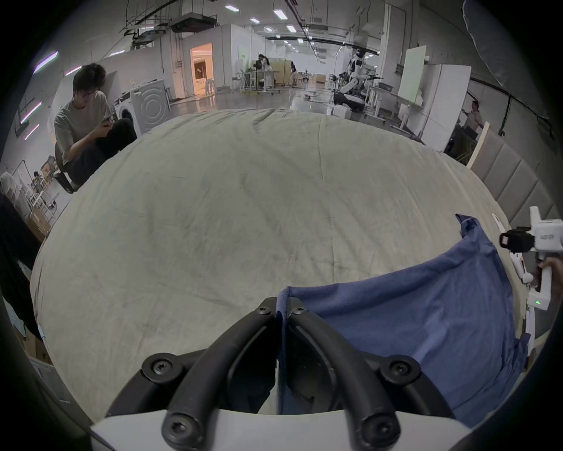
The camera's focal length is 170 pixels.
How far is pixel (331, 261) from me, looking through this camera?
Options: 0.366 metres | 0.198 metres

0.198 metres

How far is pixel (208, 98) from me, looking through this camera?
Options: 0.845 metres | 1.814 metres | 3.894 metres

3.894 metres

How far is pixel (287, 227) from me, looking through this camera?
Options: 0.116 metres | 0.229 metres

0.229 metres

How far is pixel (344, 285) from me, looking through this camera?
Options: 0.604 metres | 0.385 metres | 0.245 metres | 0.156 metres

0.156 metres

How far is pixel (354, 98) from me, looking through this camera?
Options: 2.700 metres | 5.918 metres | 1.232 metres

2.700 metres

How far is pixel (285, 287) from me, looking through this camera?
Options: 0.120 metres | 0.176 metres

0.176 metres

